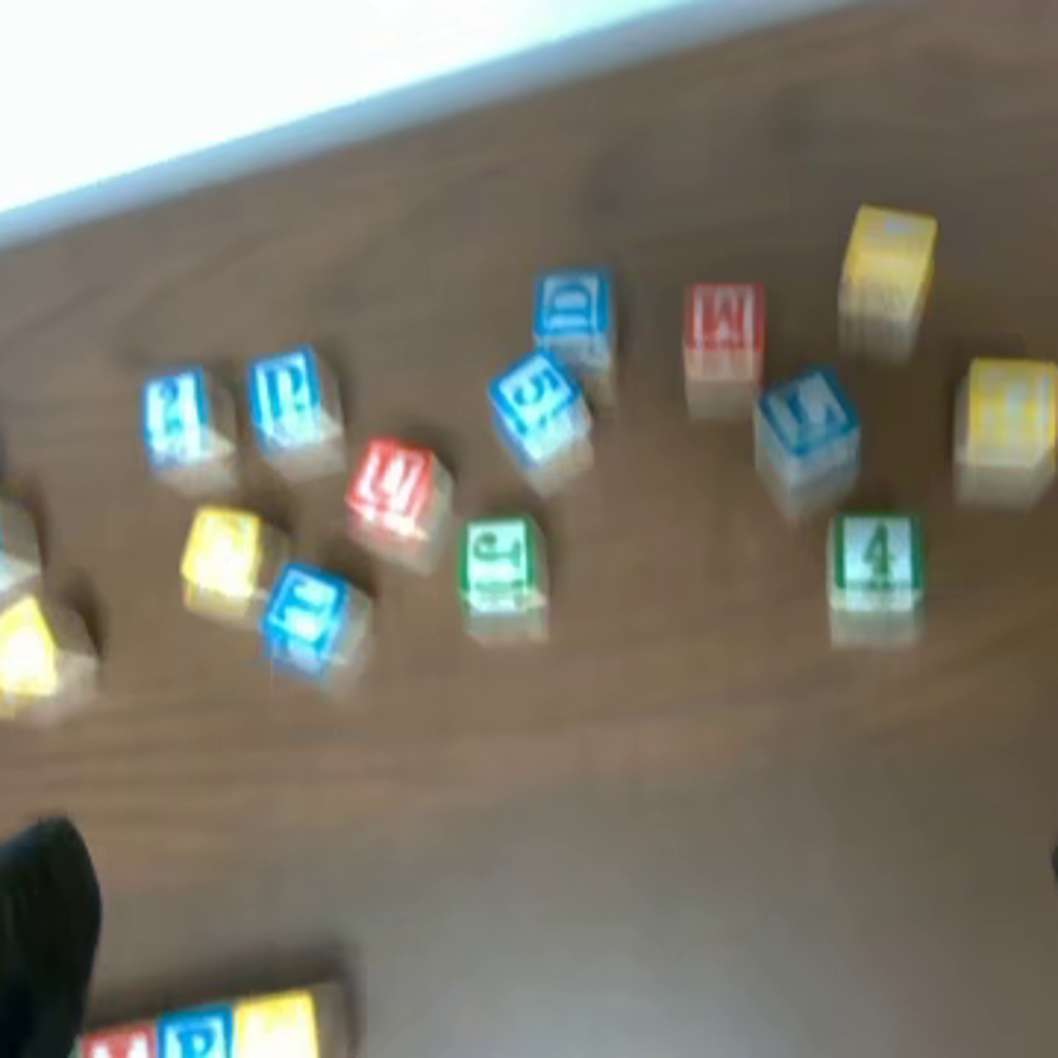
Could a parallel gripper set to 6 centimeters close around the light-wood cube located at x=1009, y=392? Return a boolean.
True
